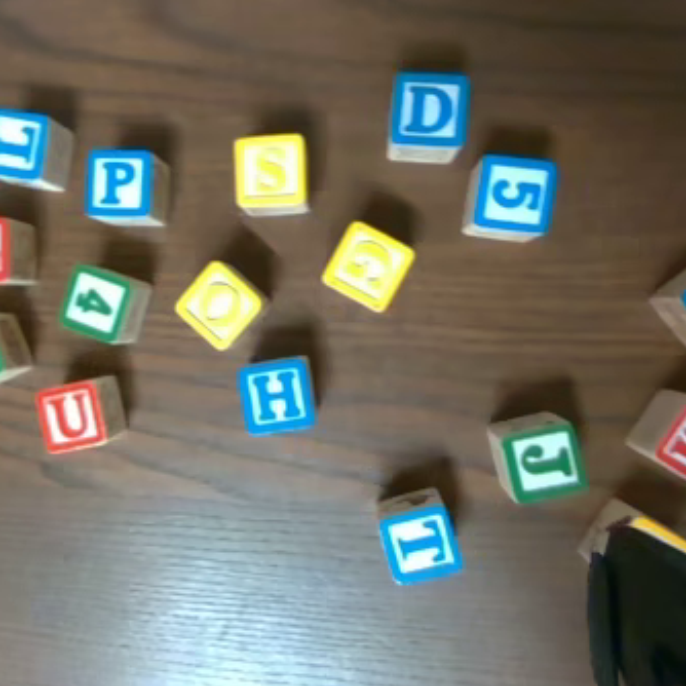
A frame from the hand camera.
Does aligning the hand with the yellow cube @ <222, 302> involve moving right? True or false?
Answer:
False.
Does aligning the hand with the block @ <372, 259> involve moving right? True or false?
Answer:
True.
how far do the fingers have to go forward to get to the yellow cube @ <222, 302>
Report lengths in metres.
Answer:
0.210
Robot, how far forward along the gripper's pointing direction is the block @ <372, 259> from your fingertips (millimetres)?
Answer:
207
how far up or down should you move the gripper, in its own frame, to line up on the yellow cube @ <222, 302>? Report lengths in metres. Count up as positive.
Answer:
-0.029
